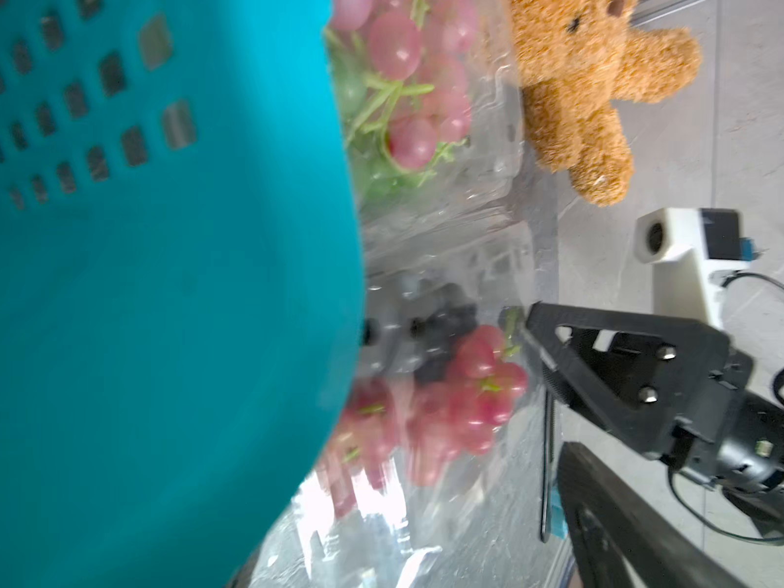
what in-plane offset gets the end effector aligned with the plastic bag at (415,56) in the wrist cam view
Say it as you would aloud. zero centimetres left, ten centimetres up
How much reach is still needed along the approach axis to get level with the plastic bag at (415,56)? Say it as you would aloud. seven centimetres
